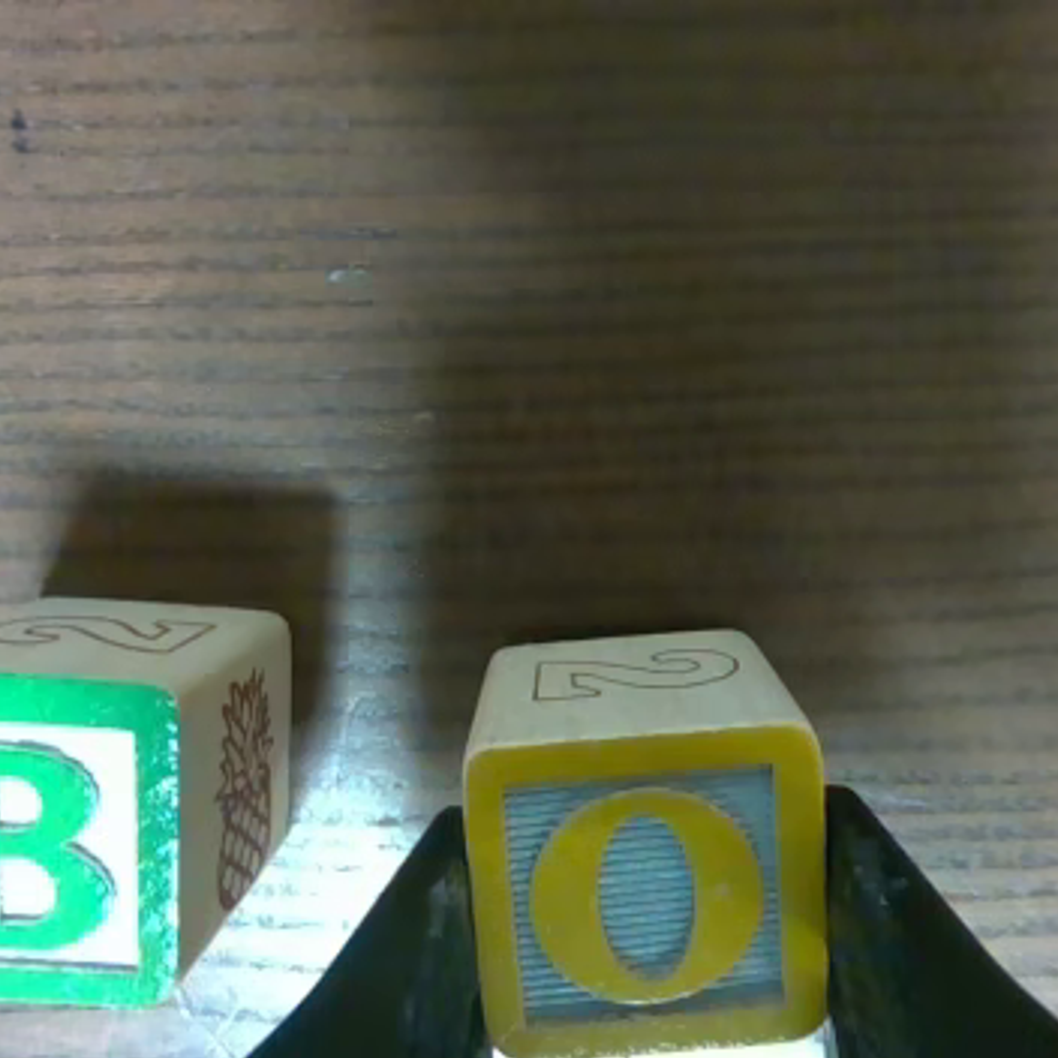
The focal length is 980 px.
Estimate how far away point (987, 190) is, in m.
0.108
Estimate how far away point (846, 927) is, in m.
0.074
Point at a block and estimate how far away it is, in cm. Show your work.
Pixel: (641, 755)
Edge pixels: (471, 859), (821, 829)
Apparent size = sqrt((821 - 471)^2 + (859 - 829)^2) = 351 px
Physical size ≈ 2.9 cm
Distance from the camera = focal length * physical size / apparent size = 980 * 2.9 / 351 = 8.1 cm
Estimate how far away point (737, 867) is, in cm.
8.0
